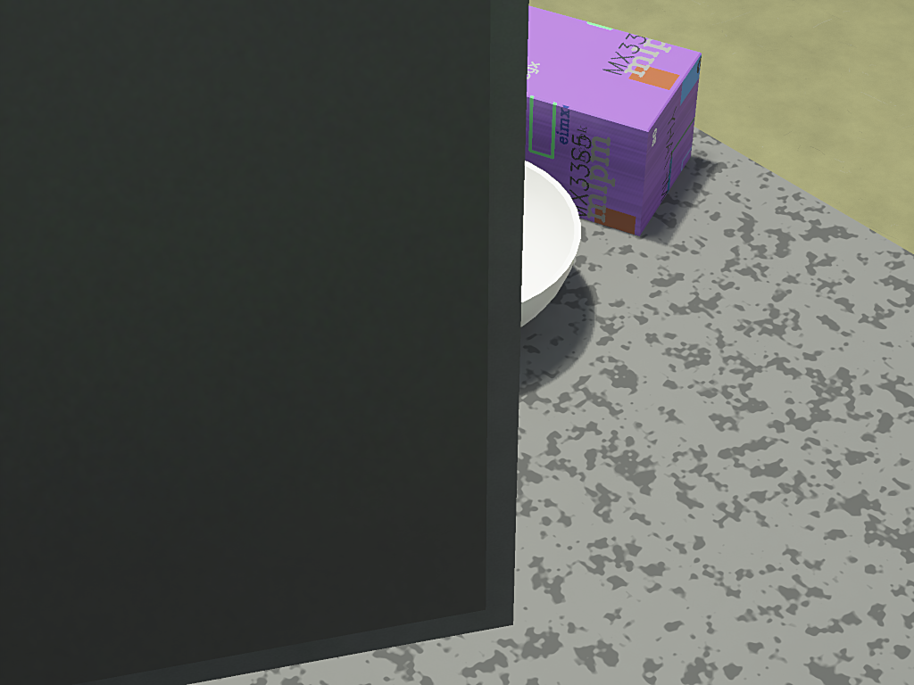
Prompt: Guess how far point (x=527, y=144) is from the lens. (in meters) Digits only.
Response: 0.93

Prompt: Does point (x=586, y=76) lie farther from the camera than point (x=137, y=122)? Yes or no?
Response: Yes.

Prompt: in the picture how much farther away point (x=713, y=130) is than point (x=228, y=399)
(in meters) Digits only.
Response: 1.61

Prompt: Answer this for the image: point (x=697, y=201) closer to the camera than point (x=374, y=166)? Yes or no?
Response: No.

